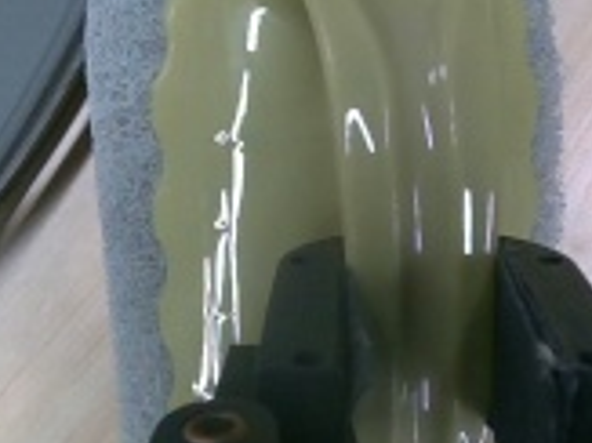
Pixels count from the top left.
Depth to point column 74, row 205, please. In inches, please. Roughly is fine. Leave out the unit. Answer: 7
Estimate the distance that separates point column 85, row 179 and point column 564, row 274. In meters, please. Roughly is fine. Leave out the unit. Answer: 0.12
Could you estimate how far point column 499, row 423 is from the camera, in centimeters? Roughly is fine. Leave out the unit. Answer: 10
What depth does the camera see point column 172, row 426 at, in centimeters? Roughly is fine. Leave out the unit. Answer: 7
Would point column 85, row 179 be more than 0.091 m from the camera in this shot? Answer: Yes
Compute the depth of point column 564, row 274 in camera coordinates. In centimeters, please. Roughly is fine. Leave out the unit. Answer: 9
